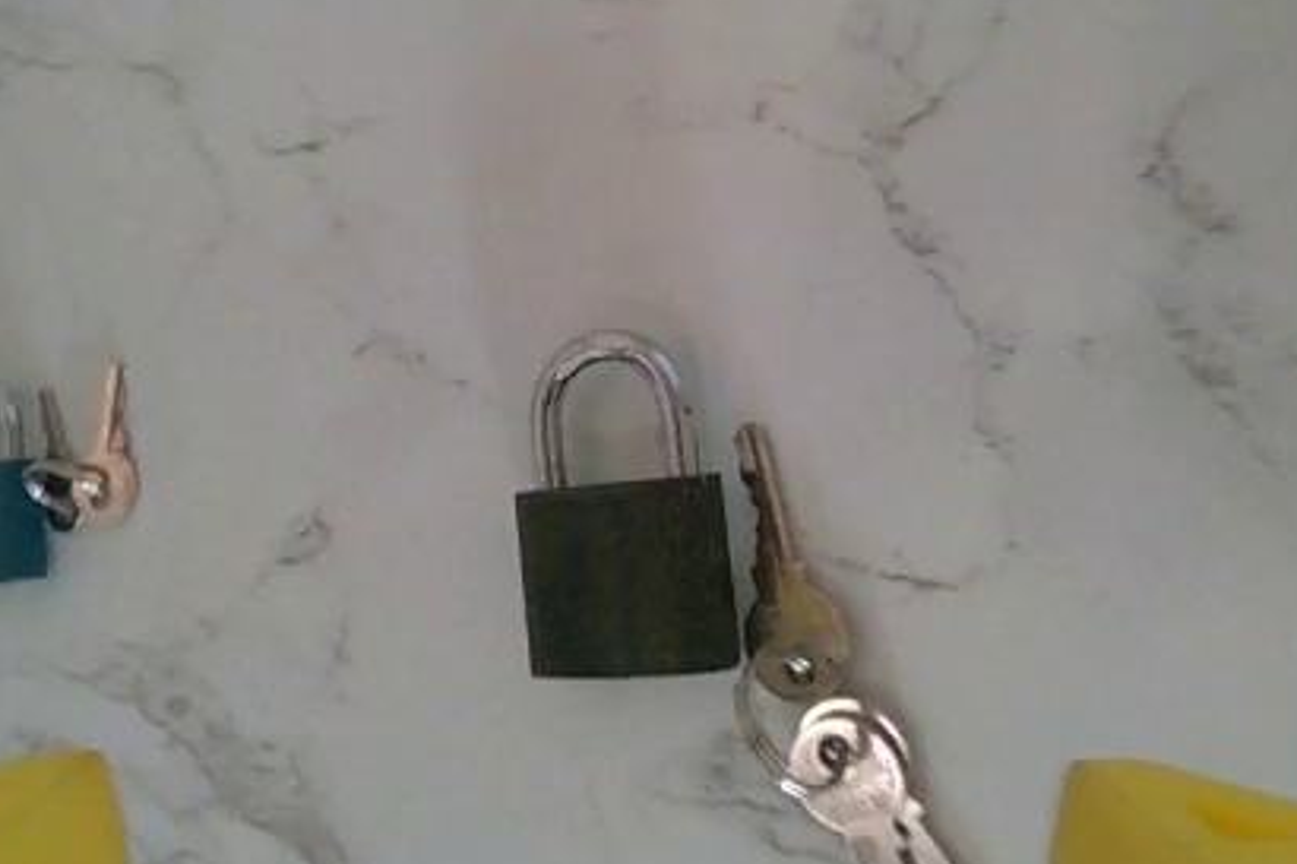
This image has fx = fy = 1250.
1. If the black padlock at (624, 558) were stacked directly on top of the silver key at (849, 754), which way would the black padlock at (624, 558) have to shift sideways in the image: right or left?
Right
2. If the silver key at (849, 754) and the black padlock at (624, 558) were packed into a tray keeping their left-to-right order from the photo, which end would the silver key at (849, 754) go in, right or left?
Right
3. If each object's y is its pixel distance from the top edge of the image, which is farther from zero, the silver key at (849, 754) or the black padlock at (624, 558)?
The silver key
